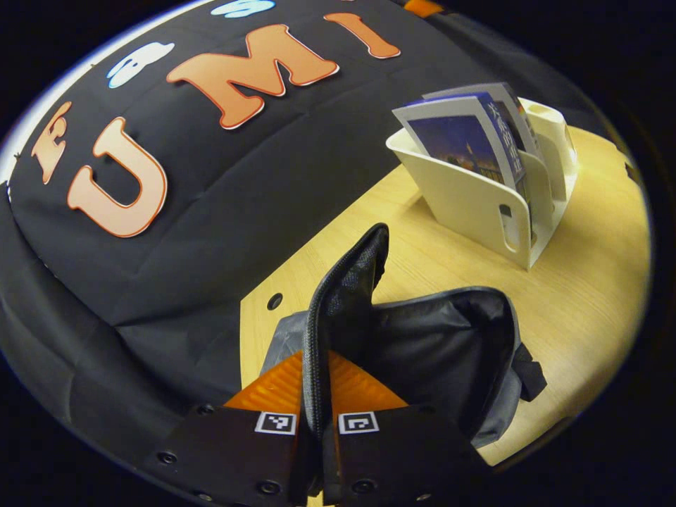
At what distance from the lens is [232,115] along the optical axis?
1.274 feet

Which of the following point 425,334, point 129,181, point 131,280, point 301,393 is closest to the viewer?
point 301,393

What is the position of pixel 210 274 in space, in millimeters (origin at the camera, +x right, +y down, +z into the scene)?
(-378, 73, 593)

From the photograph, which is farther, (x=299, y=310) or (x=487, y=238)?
(x=299, y=310)

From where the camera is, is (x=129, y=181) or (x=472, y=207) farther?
(x=129, y=181)

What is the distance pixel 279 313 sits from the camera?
50.3cm

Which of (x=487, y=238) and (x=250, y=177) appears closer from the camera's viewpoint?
(x=487, y=238)

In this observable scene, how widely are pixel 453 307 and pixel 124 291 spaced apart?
88.7 cm

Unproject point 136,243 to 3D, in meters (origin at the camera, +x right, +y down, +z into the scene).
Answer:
(-0.565, -0.038, 0.449)

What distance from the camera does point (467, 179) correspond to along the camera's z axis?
0.220m

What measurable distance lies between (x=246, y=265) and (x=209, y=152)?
1.243 ft

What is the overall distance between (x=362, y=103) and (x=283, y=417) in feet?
2.278

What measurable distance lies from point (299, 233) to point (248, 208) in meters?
0.168

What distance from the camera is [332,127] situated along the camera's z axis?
50.8cm

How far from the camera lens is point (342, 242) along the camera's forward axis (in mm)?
559

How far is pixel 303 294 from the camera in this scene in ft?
1.648

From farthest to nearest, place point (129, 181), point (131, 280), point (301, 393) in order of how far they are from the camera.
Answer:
point (131, 280)
point (129, 181)
point (301, 393)

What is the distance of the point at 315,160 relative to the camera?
54.0cm

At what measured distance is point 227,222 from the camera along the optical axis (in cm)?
53.3

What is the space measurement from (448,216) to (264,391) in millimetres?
382

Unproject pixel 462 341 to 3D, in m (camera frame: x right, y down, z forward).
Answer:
(0.155, 0.118, 0.224)

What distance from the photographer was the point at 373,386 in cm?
9.0

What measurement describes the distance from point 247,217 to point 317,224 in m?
0.202
